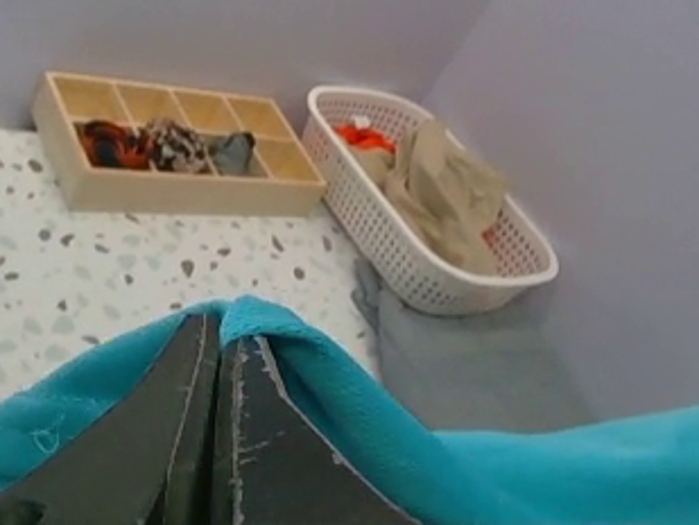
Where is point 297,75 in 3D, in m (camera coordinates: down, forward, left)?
(-0.239, 1.112, 0.067)

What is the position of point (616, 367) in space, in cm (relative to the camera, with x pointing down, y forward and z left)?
(11.9, 105.9, -30.5)

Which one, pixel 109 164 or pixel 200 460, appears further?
pixel 109 164

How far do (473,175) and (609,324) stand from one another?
9.43 inches

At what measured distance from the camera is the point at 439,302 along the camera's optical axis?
1.005 meters

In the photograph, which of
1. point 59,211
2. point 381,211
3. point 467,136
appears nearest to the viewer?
point 59,211

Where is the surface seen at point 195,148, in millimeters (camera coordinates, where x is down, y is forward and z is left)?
(-124, 940, 167)

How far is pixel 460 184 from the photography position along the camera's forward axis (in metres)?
1.105

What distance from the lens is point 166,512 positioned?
0.235ft

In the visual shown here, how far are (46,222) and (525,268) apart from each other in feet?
1.925

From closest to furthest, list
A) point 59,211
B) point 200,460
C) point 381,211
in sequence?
point 200,460, point 59,211, point 381,211

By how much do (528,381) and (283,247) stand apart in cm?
31.6

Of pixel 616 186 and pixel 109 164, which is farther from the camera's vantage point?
pixel 616 186

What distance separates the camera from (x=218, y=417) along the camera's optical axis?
0.101 m

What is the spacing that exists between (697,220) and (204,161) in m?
0.537

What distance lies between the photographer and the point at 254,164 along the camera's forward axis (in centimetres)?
101.3

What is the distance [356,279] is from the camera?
102.9cm

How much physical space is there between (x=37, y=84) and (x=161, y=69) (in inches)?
5.70

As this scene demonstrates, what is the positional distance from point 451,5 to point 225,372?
1.112m

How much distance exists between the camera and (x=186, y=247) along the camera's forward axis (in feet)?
2.995

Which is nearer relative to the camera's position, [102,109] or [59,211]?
[59,211]

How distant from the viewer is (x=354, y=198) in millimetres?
1037

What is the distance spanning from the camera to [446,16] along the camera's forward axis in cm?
116.9
